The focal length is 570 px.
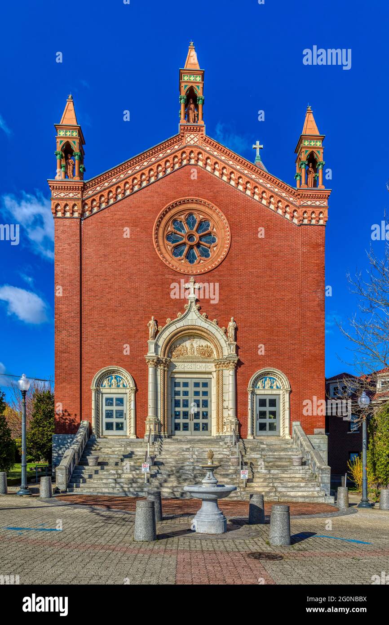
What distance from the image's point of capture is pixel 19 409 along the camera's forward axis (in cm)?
6316

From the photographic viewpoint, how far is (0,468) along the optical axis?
26312mm

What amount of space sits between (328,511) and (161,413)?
32.4 ft

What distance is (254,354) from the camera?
2775cm

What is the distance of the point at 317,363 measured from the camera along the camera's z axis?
2762 cm

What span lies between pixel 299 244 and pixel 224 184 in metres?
4.86

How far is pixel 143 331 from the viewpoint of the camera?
2759 centimetres

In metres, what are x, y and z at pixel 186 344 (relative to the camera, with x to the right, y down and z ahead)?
(-0.39, 1.58, 28.20)

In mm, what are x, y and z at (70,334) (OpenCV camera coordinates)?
(-5895, 1055, 27141)

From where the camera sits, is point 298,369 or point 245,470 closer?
point 245,470

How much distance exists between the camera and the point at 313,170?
96.9 ft

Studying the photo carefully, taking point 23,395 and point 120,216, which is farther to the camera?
point 120,216

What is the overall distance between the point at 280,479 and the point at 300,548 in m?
10.6

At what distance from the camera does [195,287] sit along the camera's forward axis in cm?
2814

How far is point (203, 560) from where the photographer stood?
1126 centimetres

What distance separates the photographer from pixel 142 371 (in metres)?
27.3

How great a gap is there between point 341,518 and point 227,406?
9.68 meters

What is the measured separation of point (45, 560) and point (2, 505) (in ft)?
30.3

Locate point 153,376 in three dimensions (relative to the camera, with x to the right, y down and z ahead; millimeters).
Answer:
(-1945, 3008, 27062)

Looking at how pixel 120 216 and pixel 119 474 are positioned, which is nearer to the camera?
pixel 119 474

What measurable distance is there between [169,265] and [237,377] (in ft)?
20.9
